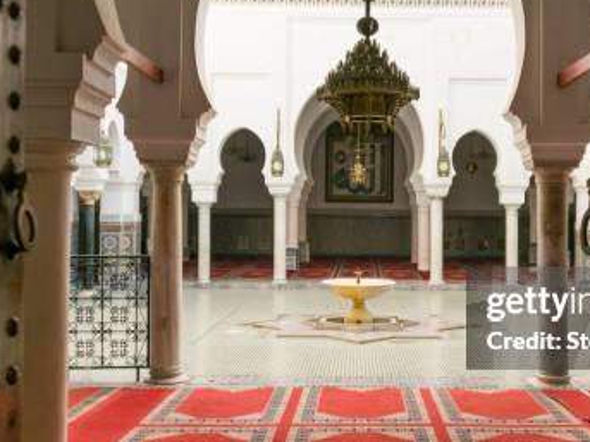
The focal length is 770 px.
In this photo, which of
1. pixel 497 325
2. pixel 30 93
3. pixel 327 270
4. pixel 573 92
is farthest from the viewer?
pixel 327 270

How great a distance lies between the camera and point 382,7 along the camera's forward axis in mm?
14361

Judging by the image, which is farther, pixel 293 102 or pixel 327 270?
pixel 327 270

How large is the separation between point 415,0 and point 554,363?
10172mm

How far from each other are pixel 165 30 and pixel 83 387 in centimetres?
265

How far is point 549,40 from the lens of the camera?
5128 millimetres

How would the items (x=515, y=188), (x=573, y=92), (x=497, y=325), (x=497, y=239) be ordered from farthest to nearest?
(x=497, y=239) → (x=515, y=188) → (x=497, y=325) → (x=573, y=92)

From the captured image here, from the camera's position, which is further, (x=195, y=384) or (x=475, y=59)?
(x=475, y=59)

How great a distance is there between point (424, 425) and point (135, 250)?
11.1 meters

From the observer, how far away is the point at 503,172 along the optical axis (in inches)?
541

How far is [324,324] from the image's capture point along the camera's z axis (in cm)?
948

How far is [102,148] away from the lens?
1297cm

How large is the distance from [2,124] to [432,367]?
17.9 ft

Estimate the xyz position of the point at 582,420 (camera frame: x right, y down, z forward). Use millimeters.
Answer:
(1756, 1223, 4580)

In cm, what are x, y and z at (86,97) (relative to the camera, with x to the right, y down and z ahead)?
(-90, -54, 343)

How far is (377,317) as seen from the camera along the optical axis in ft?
32.9

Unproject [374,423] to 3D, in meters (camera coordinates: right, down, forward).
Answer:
(0.48, 1.23, 4.65)

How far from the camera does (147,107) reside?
5.53 meters

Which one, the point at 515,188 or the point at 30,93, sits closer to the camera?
the point at 30,93

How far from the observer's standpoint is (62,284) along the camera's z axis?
11.9 feet

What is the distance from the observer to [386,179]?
20693mm

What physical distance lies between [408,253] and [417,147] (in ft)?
23.5

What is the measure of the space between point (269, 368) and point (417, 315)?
4.04m
